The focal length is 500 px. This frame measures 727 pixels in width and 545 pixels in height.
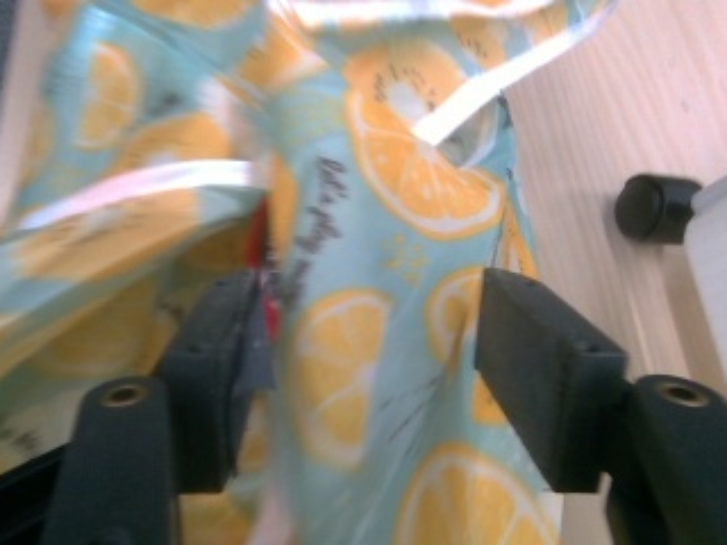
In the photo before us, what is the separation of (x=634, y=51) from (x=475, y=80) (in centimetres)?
23.5

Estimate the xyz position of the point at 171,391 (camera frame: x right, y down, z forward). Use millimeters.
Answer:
(-27, 17, 68)

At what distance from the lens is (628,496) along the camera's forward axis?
0.067 meters

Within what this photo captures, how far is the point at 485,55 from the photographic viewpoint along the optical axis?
0.176 m

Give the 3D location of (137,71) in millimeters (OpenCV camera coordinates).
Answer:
(-72, -64, 151)

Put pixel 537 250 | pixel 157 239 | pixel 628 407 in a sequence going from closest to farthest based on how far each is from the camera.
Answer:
pixel 628 407
pixel 157 239
pixel 537 250

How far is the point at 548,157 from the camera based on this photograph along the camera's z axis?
29.4cm

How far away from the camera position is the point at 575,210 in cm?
28.7

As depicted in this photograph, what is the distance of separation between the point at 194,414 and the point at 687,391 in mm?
69

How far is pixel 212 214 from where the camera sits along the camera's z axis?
0.387 feet

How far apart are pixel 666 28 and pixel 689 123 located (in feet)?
0.260

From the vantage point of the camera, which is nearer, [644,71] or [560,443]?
[560,443]

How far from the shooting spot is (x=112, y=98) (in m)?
0.146

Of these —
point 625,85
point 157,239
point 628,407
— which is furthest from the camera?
point 625,85

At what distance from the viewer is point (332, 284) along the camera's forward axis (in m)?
0.102

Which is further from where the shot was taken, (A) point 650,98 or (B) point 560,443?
(A) point 650,98

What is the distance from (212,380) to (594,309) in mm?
243

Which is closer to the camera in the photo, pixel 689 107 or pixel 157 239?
pixel 157 239

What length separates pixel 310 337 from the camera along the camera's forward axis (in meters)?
0.098

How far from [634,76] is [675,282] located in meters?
0.143

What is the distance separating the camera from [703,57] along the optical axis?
1.172ft

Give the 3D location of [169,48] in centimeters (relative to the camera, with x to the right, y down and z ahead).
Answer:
(-6.3, -7.3, 15.5)

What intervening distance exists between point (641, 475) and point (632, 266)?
0.806ft
